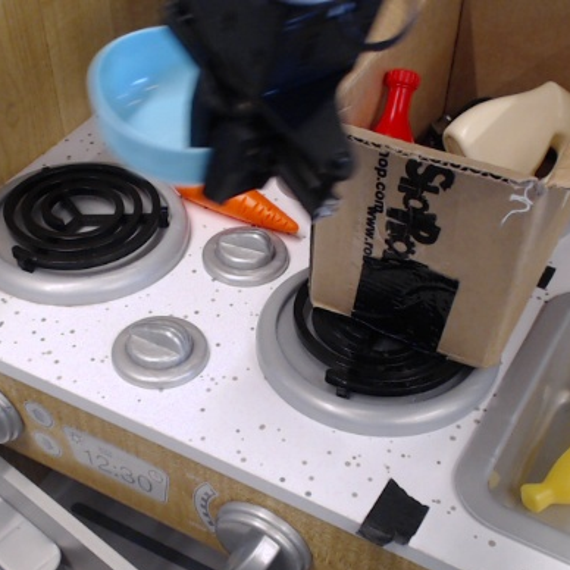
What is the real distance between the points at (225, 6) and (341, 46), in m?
0.041
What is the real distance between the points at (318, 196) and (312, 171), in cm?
1.1
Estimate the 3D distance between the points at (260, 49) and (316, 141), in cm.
3.4
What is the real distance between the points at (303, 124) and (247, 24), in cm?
3.6
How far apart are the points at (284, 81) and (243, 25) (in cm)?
2.3
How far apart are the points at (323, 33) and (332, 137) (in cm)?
3.3
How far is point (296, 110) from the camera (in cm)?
29.8
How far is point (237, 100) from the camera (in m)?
0.317
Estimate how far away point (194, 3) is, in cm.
30.7
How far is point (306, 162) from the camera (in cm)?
31.3
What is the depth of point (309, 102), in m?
0.301
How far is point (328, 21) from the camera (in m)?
0.280
